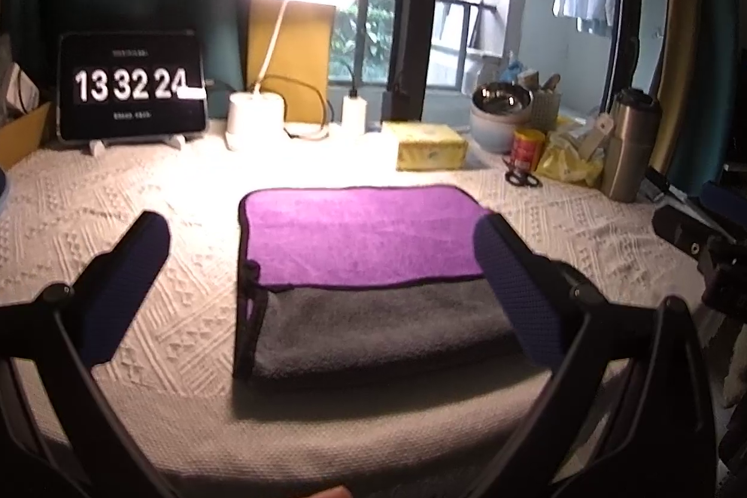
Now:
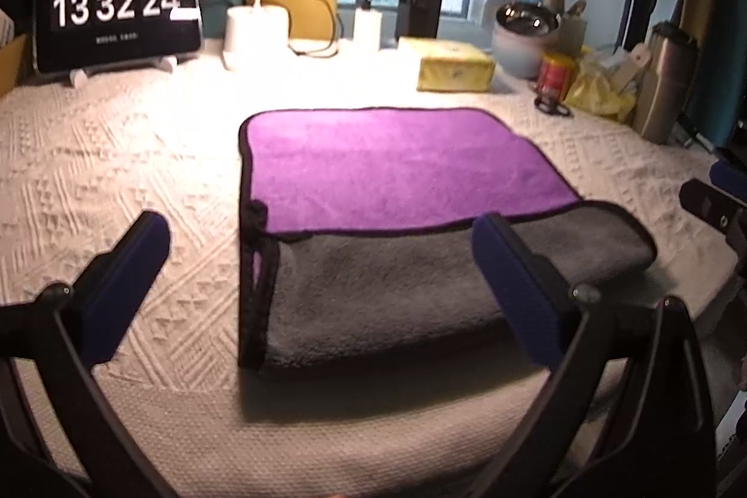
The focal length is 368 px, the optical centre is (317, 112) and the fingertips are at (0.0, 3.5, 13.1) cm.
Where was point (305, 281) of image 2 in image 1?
[287, 319]
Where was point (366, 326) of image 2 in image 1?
[329, 351]
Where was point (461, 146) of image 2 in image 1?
[428, 218]
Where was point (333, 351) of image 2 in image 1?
[303, 367]
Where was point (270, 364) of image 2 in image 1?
[256, 374]
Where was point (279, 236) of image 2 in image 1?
[268, 287]
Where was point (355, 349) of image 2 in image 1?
[320, 367]
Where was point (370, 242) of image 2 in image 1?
[340, 294]
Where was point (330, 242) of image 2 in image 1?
[308, 293]
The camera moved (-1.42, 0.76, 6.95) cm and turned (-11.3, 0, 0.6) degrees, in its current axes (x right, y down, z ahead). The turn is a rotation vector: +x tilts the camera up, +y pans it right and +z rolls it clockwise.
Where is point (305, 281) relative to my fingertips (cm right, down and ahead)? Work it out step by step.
In image 1: (287, 319)
Lens distortion: too large to triangulate
Depth by eye ≈ 18.7 cm
Right of the camera ≈ -0.7 cm
Down from the camera ≈ 9.3 cm
From the fingertips = (right, down, depth) - fingertips = (-0.7, 9.3, 18.7) - (0.0, 3.5, 13.1) = (-0.7, 5.8, 5.6) cm
Between the fingers? no
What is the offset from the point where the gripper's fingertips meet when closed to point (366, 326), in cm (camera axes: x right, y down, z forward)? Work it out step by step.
In image 1: (329, 351)
Lens distortion: too large to triangulate
Depth by eye ≈ 15.5 cm
Right of the camera ≈ 2.3 cm
Down from the camera ≈ 10.3 cm
From the fingertips = (right, down, depth) - fingertips = (2.3, 10.3, 15.5) - (0.0, 3.5, 13.1) = (2.3, 6.8, 2.4) cm
Between the fingers? no
